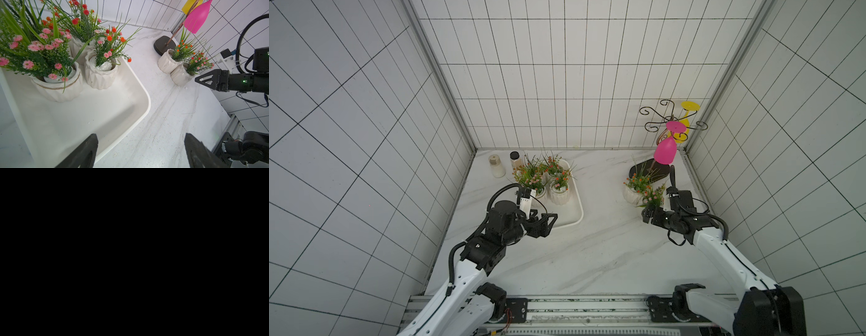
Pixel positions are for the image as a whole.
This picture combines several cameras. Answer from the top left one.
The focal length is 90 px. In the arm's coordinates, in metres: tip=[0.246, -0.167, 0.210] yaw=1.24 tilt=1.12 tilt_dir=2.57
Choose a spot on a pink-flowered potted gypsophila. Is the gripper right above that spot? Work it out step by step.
Pink-flowered potted gypsophila: pixel (179, 76)
Going straight down, the gripper lands at: (111, 145)
Gap right in the image ~ 0.282 m
Gap up in the image ~ 0.270 m
Image right, in the arm's axes = (cos(yaw), sin(yaw)) = (cos(1.24), sin(1.24)) = (0.325, 0.946)
Image up, in the arm's axes = (-sin(yaw), cos(yaw)) = (-0.946, 0.325)
Move = gap right * image right + gap up * image up = 0.282 * (0.325, 0.946) + 0.270 * (-0.946, 0.325) = (-0.164, 0.355) m
Target = tip + move = (0.246, -0.167) + (-0.164, 0.355) = (0.082, 0.188) m
Distance to move = sqrt((-0.164)**2 + 0.355**2) = 0.391 m
Lined up (within 0.02 m)? 0.391 >= 0.02, so no
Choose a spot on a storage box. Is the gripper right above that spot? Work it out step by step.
Storage box: pixel (145, 104)
Going straight down, the gripper lands at: (111, 145)
Gap right in the image ~ 0.084 m
Gap up in the image ~ 0.099 m
Image right, in the arm's axes = (cos(yaw), sin(yaw)) = (cos(1.24), sin(1.24)) = (0.325, 0.946)
Image up, in the arm's axes = (-sin(yaw), cos(yaw)) = (-0.946, 0.325)
Move = gap right * image right + gap up * image up = 0.084 * (0.325, 0.946) + 0.099 * (-0.946, 0.325) = (-0.066, 0.112) m
Target = tip + move = (0.246, -0.167) + (-0.066, 0.112) = (0.180, -0.055) m
Distance to move = sqrt((-0.066)**2 + 0.112**2) = 0.130 m
Lined up (within 0.02 m)? 0.130 >= 0.02, so no
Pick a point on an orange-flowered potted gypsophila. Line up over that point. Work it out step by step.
Orange-flowered potted gypsophila: pixel (167, 64)
Going straight down, the gripper lands at: (111, 145)
Gap right in the image ~ 0.215 m
Gap up in the image ~ 0.314 m
Image right, in the arm's axes = (cos(yaw), sin(yaw)) = (cos(1.24), sin(1.24)) = (0.325, 0.946)
Image up, in the arm's axes = (-sin(yaw), cos(yaw)) = (-0.946, 0.325)
Move = gap right * image right + gap up * image up = 0.215 * (0.325, 0.946) + 0.314 * (-0.946, 0.325) = (-0.227, 0.305) m
Target = tip + move = (0.246, -0.167) + (-0.227, 0.305) = (0.019, 0.138) m
Distance to move = sqrt((-0.227)**2 + 0.305**2) = 0.380 m
Lined up before the move (within 0.02 m)? 0.380 >= 0.02, so no
